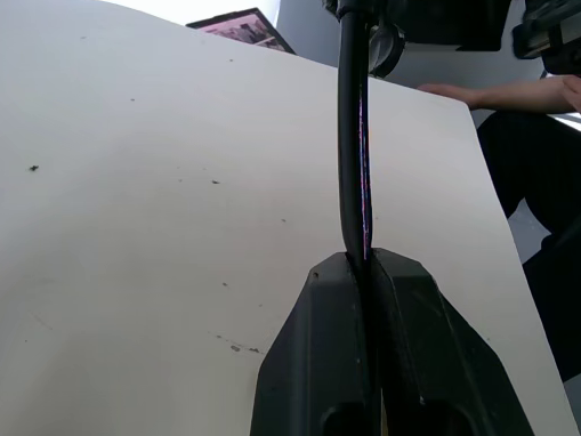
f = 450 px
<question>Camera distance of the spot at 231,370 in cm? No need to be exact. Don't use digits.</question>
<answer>Eighteen centimetres</answer>
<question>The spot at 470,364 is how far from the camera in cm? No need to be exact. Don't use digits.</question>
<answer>Six centimetres</answer>
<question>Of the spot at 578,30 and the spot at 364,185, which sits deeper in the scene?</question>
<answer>The spot at 578,30</answer>
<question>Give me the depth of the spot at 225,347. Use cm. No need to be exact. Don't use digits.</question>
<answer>Nineteen centimetres</answer>
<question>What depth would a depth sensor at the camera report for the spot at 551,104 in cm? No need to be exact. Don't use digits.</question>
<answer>Eighty-seven centimetres</answer>
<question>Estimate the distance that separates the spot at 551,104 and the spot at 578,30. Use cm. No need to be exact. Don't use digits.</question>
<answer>Eighty-nine centimetres</answer>
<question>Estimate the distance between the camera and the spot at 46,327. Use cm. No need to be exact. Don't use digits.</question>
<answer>Eighteen centimetres</answer>
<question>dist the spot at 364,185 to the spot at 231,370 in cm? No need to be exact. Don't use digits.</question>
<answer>Twelve centimetres</answer>
